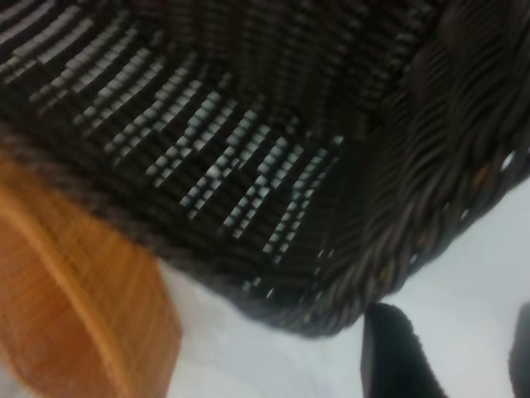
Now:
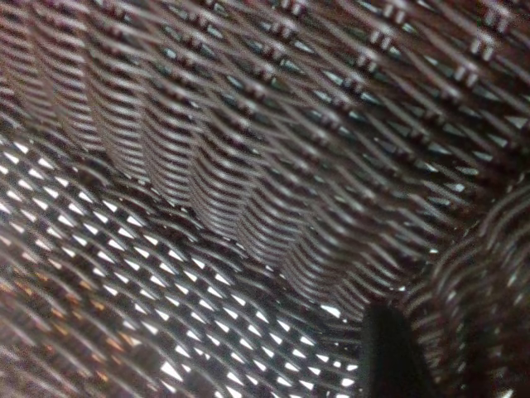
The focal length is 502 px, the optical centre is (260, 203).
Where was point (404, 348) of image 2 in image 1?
on the gripper
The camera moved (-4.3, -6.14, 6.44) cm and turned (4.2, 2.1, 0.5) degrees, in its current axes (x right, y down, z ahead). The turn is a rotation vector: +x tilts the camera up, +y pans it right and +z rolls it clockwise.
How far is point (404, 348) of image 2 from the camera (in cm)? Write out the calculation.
In image 1: it moves with the camera, so can't triangulate
Depth ≈ 10.1 cm
